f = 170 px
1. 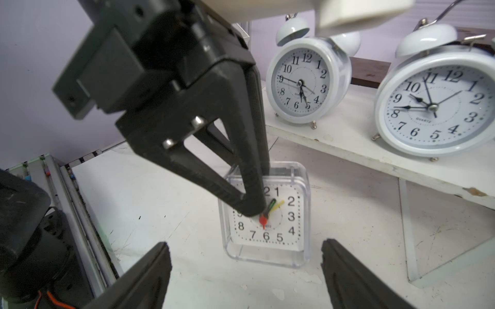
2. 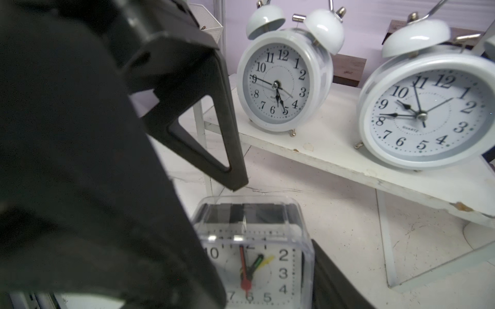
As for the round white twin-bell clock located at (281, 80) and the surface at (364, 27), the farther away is the surface at (364, 27).
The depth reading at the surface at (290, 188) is 34 cm.
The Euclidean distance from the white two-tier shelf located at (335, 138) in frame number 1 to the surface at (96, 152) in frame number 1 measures 57 cm.
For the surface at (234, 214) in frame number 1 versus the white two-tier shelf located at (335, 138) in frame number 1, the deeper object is the white two-tier shelf located at (335, 138) in frame number 1.
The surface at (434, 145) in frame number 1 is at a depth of 16 cm.
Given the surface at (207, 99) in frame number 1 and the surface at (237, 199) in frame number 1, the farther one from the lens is the surface at (237, 199) in frame number 1.
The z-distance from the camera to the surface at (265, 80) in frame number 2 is 17 cm.
